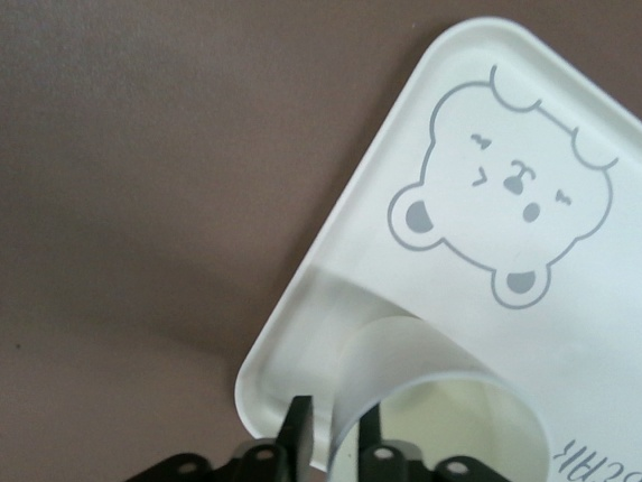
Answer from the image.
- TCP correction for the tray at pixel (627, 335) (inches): 6 to the right, then 1 up
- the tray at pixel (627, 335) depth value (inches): 9
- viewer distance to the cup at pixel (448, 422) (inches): 8
